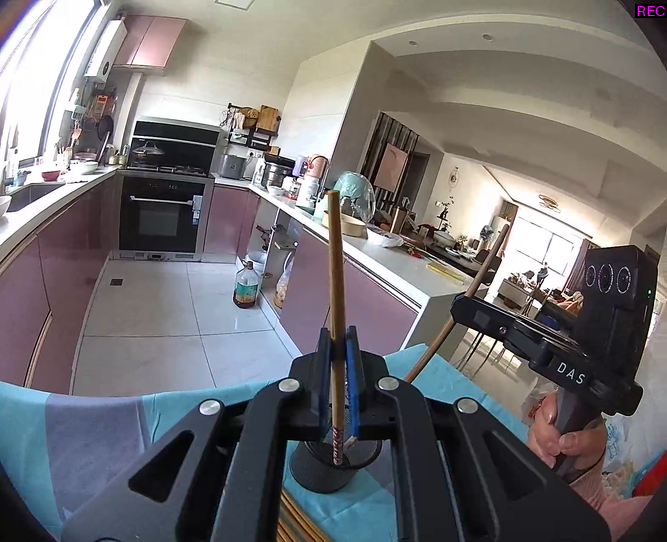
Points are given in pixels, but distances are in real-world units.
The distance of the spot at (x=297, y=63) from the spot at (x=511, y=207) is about 18.6ft.
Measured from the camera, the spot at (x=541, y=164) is 8.1ft away.
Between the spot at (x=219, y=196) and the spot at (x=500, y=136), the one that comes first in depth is the spot at (x=219, y=196).
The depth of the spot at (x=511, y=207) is 16.8ft.
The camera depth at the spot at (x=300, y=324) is 4.5ft.
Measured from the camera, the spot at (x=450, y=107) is 6.9ft away.
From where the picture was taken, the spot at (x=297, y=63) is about 7.1ft away.
